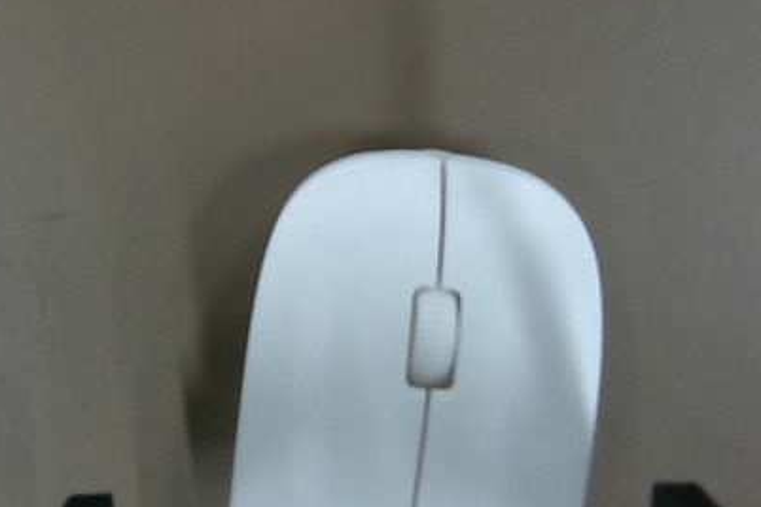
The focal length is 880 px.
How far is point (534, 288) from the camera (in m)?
0.14
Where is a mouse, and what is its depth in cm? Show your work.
Position in the image: (424, 350)
Endpoints: (243, 388), (595, 425)
Size in the image = √((595 − 243)² + (425 − 388)²) = 354 px
Actual size ≈ 5.7 cm
Depth = focal length × actual size / size in the image = 880 × 5.7 / 354 = 14.2 cm
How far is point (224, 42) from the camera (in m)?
0.14
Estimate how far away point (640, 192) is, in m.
0.15
